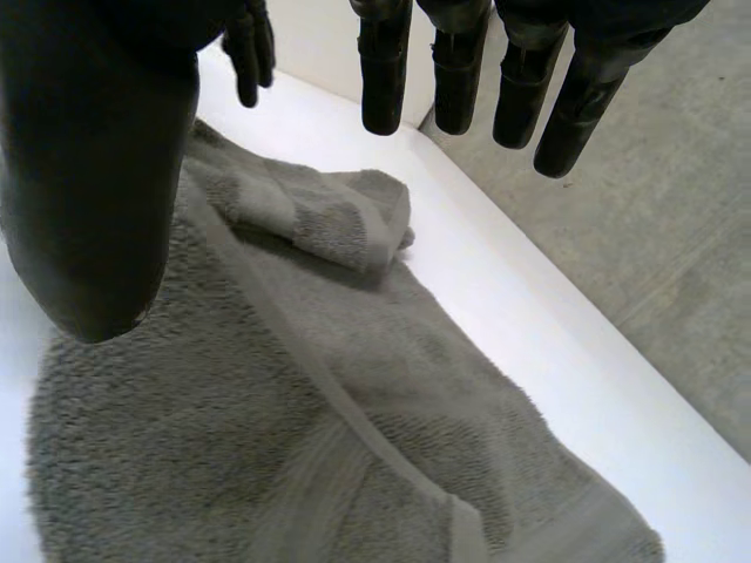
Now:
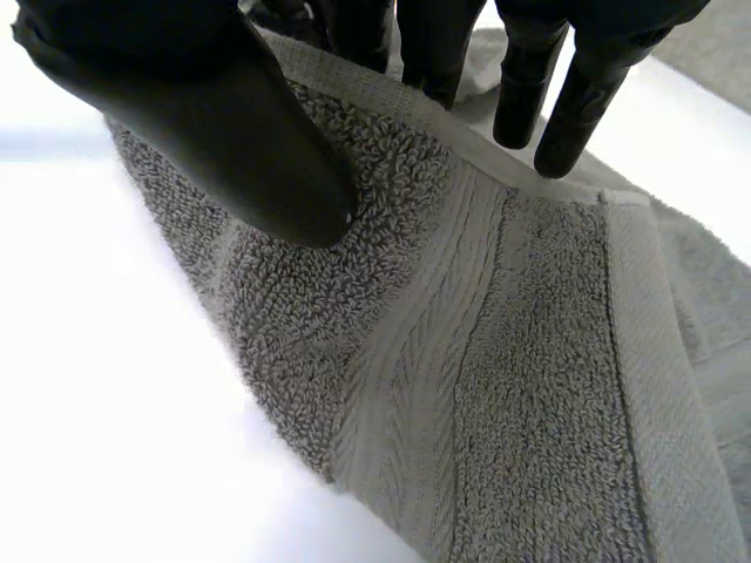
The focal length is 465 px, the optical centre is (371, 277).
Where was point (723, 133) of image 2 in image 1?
[548, 292]
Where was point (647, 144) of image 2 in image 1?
[491, 295]
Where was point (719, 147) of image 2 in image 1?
[544, 304]
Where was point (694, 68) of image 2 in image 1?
[531, 230]
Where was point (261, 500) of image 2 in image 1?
out of view
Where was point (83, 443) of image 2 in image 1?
out of view
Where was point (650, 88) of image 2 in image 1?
[498, 241]
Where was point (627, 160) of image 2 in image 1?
[474, 308]
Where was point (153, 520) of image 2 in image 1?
out of view
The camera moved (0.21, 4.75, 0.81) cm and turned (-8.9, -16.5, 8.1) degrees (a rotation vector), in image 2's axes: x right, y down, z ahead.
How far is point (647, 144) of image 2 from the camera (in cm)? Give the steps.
Match in image 1: (491, 295)
Lens distortion: small
With the camera's turn undone = (491, 295) rotated by (8.9, 16.5, -8.1) degrees = (648, 190)
Parallax in y = 190 - 144 = 46 px
Pixels from centre = 190 - 277 = -87 px
Depth = (focal length * move down - pixels from centre * move ahead) / parallax = (465 * 4.75 - (-87) * 0.81) / 46 = (2208.75 - (-70.47)) / 46 = 2279.22 / 46 = 49.5 cm
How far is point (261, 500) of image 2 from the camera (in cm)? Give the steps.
Match in image 1: out of view, so can't triangulate
Depth by eye ~ 22.8 cm
